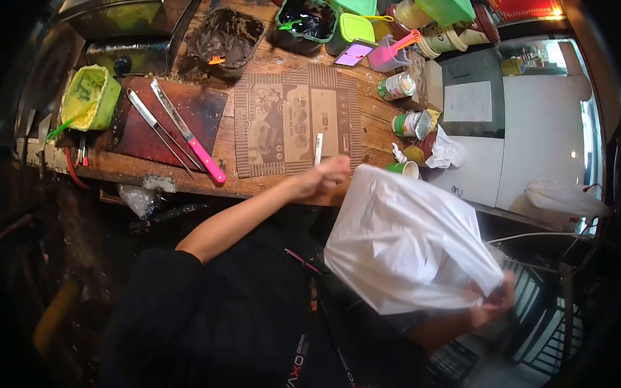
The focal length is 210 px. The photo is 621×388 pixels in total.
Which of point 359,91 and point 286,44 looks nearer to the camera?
point 286,44

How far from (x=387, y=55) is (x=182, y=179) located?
2.213 ft

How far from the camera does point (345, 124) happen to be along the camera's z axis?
1.827ft

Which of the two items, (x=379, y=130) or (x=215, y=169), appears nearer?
(x=215, y=169)

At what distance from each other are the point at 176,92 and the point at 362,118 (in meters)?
0.508

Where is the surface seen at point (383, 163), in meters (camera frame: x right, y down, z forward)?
(0.228, -0.093, 0.620)

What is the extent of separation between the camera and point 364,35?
39.8 cm

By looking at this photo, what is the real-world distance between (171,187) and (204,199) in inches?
4.70

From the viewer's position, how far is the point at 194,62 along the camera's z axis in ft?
1.239

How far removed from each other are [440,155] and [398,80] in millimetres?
254

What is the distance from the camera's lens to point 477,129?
2.591ft

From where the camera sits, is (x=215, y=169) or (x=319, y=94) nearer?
(x=215, y=169)

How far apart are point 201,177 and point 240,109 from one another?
7.21 inches

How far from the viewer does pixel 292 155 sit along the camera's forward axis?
513 mm

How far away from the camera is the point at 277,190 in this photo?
1.216ft

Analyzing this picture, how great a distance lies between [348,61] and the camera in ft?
1.564

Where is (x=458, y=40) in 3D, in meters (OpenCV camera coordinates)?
(0.442, -0.450, 0.370)

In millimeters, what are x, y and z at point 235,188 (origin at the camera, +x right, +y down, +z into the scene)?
(-179, -12, 476)

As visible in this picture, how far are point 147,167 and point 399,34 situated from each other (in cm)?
79.5

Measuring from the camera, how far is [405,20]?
403 mm

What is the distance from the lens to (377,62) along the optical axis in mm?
537

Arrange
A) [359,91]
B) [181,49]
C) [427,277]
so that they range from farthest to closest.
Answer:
1. [359,91]
2. [181,49]
3. [427,277]

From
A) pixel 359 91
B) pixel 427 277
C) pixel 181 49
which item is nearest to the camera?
pixel 427 277
